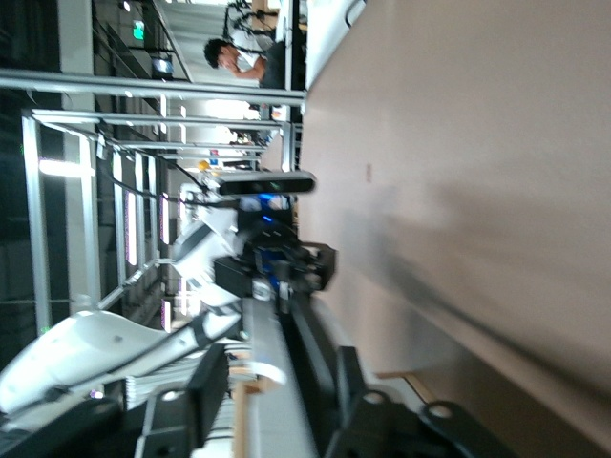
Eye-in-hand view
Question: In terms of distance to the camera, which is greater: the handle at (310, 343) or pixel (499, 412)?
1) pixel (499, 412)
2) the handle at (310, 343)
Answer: 1)

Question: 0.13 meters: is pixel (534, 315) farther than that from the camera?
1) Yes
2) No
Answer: 1)

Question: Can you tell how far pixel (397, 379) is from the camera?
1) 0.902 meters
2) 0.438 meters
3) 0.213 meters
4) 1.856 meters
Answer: 2)

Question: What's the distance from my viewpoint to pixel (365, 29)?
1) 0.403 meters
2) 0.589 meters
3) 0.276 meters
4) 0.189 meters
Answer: 2)

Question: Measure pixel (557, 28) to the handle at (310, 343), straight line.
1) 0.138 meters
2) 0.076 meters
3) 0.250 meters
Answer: 3)

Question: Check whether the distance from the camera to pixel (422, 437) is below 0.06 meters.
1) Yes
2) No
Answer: 2)

